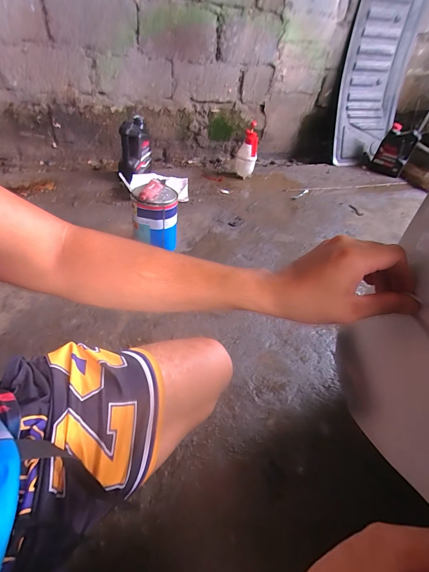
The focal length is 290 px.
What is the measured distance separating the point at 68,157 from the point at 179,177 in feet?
2.147

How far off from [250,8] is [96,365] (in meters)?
1.964

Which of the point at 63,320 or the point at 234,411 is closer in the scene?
the point at 234,411

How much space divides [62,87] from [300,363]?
5.518 feet

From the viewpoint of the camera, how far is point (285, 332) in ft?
2.922

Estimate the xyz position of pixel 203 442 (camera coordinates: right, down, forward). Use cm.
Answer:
(-2.4, 34.3, 63.9)

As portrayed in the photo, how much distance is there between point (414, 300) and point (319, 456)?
0.521m

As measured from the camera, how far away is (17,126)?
145.3cm

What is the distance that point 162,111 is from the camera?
170.9 cm

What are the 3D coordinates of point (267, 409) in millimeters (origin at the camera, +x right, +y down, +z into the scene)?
(127, 299, 709)

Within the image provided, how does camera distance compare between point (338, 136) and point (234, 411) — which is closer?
point (234, 411)

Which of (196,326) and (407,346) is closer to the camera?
(407,346)

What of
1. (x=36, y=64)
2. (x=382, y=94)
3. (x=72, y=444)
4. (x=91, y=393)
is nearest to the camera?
(x=72, y=444)

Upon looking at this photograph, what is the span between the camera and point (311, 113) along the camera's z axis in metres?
1.826

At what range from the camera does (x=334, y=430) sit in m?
0.686

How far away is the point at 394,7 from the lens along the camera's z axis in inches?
51.60

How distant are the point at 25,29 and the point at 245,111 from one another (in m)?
1.143

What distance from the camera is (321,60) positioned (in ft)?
5.198

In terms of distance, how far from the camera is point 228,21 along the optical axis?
4.854 feet

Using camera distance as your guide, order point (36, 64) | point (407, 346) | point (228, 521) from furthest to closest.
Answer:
point (36, 64) > point (228, 521) > point (407, 346)

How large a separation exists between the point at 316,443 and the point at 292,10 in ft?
6.169

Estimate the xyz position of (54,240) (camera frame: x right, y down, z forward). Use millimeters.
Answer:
(-162, -46, 289)

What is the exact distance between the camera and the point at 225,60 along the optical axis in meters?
1.640
